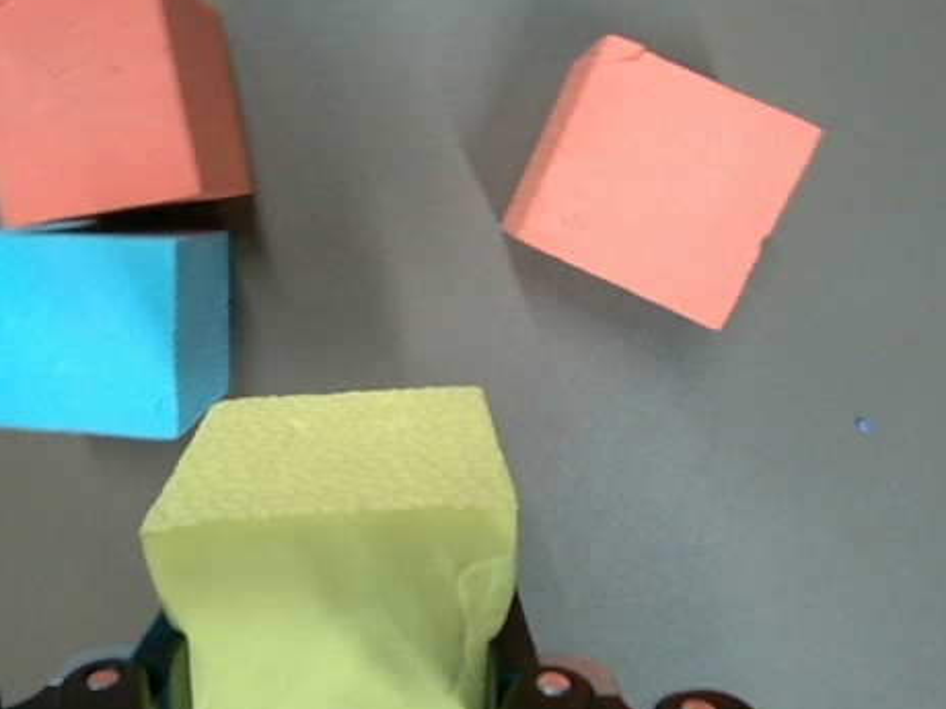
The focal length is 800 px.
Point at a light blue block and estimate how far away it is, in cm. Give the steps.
Position in the image: (97, 327)
Endpoints: (97, 434), (100, 232)
Size in the image = sqrt((100 - 97)^2 + (434 - 232)^2) = 202 px
Actual size ≈ 6.0 cm
Depth = focal length * actual size / size in the image = 800 * 6.0 / 202 = 23.8 cm
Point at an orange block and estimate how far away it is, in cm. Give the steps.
Position in the image: (661, 179)
Endpoints: (611, 283), (707, 78)
Size in the image = sqrt((707 - 611)^2 + (283 - 78)^2) = 226 px
Actual size ≈ 5.8 cm
Depth = focal length * actual size / size in the image = 800 * 5.8 / 226 = 20.5 cm
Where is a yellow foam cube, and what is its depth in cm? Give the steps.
Position in the image: (332, 535)
Endpoints: (163, 605), (506, 605)
Size in the image = 506 - 163 = 343 px
Actual size ≈ 5.4 cm
Depth = focal length * actual size / size in the image = 800 * 5.4 / 343 = 12.6 cm
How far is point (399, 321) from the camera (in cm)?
28.4
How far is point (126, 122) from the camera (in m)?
0.219
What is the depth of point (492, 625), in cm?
13.1
